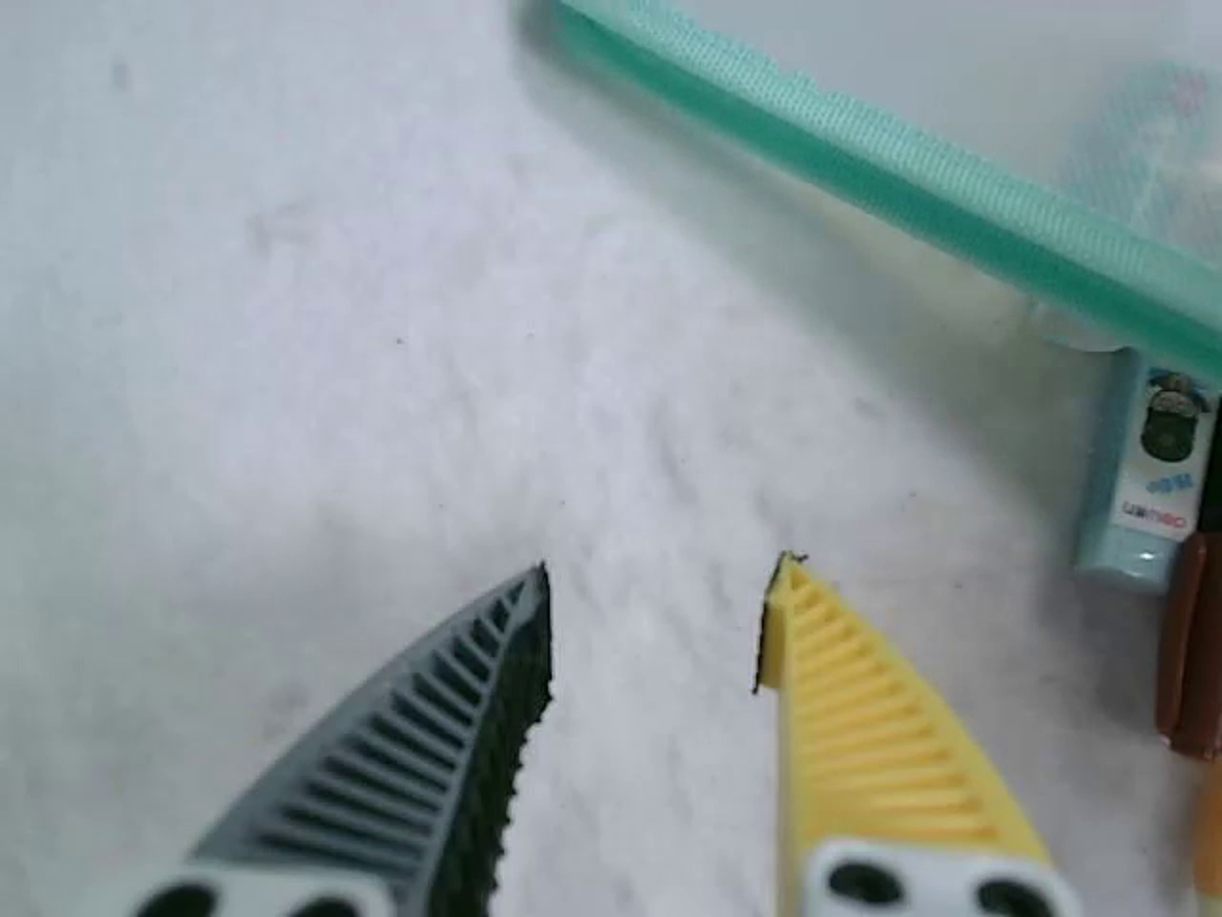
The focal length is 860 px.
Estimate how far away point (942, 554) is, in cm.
18.0
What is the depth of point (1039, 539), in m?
0.180
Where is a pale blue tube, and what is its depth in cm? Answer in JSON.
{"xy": [1152, 469], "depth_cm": 16.8}
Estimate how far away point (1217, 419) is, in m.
0.169
